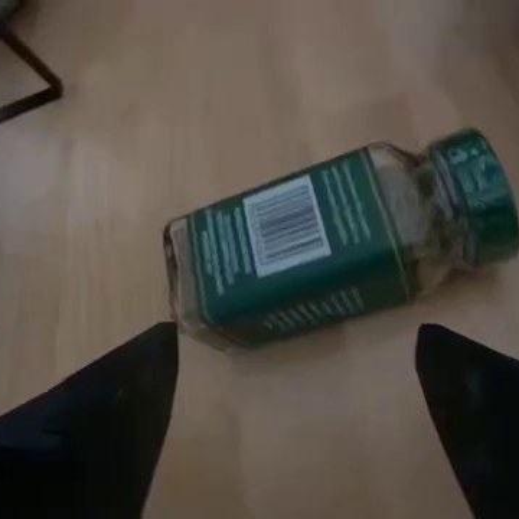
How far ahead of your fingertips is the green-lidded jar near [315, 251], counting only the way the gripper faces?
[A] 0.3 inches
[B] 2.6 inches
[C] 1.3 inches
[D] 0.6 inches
[C] 1.3 inches
